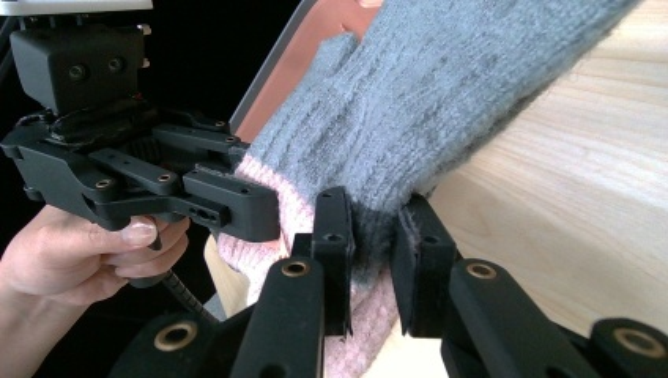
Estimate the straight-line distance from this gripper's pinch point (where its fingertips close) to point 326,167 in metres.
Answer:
0.018

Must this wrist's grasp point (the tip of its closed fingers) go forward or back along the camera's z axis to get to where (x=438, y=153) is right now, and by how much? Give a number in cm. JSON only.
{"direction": "back", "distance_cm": 2.5}

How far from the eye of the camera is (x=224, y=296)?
1.362 ft

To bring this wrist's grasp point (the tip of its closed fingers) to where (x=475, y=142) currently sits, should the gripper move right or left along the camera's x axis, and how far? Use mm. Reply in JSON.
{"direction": "right", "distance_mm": 27}

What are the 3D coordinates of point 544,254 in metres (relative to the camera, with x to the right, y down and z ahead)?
(0.122, 0.038, 0.198)

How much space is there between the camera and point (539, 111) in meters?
0.233

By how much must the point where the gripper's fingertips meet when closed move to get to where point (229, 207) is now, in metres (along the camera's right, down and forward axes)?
(-0.050, 0.001, 0.024)

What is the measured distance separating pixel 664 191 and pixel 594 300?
6.5 cm

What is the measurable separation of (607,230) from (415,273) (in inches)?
6.65

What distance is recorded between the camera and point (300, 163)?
125mm

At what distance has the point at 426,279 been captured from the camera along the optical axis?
7.2 centimetres

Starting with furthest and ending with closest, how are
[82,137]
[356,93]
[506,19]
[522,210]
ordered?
[522,210] → [82,137] → [356,93] → [506,19]

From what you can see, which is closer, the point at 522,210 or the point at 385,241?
the point at 385,241

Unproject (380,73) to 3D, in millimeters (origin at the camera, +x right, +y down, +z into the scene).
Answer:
(16, -39, 114)

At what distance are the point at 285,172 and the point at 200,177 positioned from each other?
3.8 centimetres

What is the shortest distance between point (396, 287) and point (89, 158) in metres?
0.143

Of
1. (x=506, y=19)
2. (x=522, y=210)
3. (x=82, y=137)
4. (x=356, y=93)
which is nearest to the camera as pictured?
(x=506, y=19)

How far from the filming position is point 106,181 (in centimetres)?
13.7

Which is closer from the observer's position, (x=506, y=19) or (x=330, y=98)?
(x=506, y=19)

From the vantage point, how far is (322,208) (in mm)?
89

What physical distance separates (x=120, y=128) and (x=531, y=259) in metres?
0.236

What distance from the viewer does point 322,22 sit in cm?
37.8

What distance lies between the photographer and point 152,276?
21.4 centimetres

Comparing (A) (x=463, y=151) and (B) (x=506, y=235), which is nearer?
(A) (x=463, y=151)

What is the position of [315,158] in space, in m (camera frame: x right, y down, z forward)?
(-0.006, -0.011, 0.122)

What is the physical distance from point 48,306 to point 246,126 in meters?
0.240

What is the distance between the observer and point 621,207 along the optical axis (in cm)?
18.1
